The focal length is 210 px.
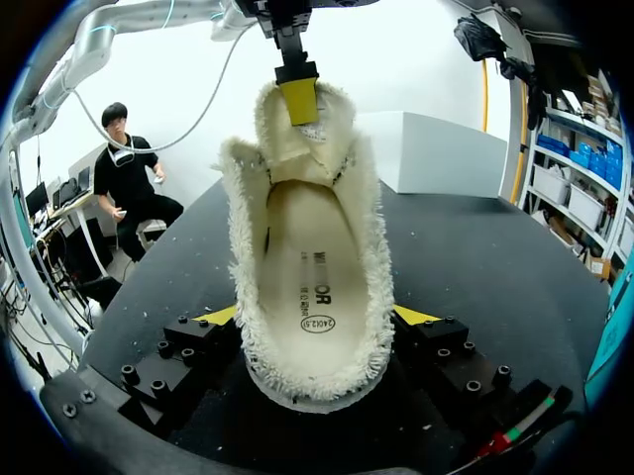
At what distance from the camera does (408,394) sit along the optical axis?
3.06 inches

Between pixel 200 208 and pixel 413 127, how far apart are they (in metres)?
0.365

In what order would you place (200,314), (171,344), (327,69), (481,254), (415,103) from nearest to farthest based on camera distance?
(171,344)
(200,314)
(481,254)
(327,69)
(415,103)

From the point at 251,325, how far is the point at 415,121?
13.50 inches

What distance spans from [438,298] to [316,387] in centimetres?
11.8

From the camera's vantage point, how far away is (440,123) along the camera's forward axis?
0.269m

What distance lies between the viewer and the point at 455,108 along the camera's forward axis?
1.176 meters

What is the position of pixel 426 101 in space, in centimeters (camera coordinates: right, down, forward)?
(80.5, -99.5, 116.9)

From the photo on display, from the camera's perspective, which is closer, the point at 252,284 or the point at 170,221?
the point at 252,284

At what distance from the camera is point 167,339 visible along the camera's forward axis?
0.063 metres

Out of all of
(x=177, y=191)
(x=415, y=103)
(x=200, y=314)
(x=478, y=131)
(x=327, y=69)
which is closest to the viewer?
(x=200, y=314)

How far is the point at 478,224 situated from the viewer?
0.239 metres

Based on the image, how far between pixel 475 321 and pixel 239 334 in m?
0.156

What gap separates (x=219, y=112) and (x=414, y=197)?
4.702ft

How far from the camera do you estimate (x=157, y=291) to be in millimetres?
139

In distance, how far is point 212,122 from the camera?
118.8 centimetres

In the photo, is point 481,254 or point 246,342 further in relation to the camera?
point 481,254

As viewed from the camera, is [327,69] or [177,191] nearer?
[327,69]

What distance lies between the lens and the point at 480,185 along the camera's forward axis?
13.13 inches

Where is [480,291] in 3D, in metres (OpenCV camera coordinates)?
(0.139, 0.048, 0.134)

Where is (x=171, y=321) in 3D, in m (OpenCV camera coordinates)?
(-0.107, 0.063, 0.115)

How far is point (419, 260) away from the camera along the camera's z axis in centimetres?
17.7

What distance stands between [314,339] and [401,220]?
0.203m
